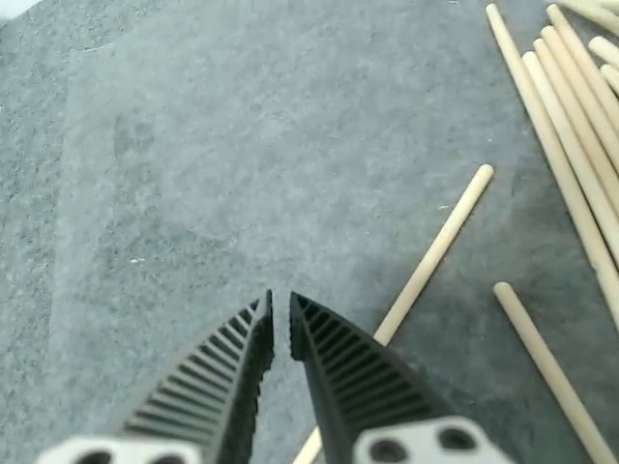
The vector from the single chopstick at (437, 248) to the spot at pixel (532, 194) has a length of 40 millimeters.
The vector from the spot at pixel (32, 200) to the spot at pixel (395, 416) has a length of 285 millimeters.
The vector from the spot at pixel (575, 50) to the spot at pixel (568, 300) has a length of 103 millimeters.
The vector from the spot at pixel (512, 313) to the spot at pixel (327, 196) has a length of 89 millimeters.
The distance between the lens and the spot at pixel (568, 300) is 147 millimeters.
